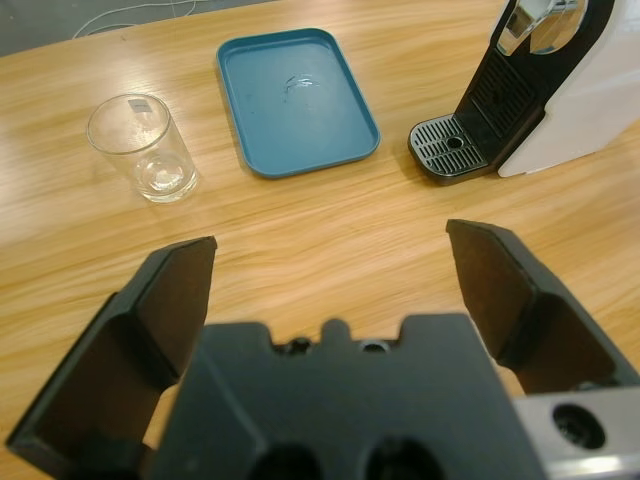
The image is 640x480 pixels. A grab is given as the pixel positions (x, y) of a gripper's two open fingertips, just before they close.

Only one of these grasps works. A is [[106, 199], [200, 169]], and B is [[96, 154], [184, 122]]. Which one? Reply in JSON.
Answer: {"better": "B", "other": "slips"}

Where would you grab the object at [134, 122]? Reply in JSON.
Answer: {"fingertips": [[99, 168], [185, 124]]}

